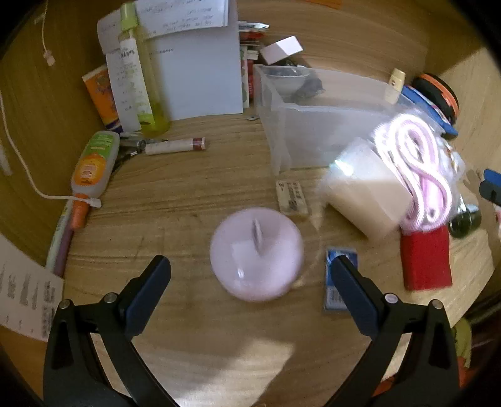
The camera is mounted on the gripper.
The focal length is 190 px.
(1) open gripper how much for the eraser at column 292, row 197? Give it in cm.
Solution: Approximately 2.5 cm.
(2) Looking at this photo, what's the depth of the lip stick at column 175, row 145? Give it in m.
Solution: 0.220 m.
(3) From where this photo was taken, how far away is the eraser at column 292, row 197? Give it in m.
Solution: Approximately 0.168 m.
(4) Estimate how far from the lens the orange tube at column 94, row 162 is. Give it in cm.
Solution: Maybe 18.1 cm.
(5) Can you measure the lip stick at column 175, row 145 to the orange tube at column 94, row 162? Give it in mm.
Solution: It comes to 114 mm.
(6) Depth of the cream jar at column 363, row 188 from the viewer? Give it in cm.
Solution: The cream jar at column 363, row 188 sits about 11.9 cm away.
